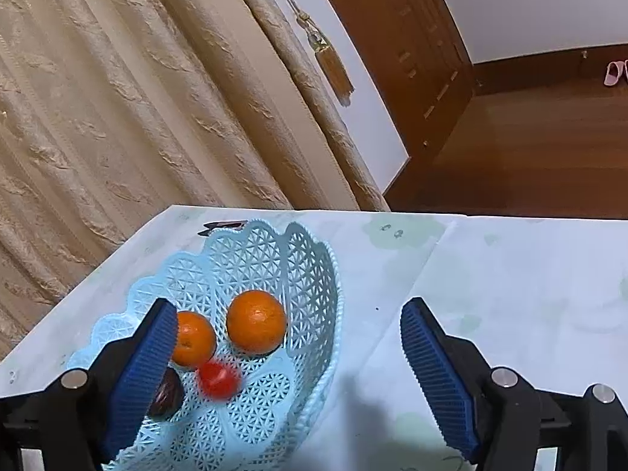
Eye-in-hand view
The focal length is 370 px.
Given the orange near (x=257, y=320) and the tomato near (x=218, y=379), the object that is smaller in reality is the tomato.
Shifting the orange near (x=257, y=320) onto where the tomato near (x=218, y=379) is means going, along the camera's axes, 2.3 cm left, 3.5 cm down and 0.7 cm back.
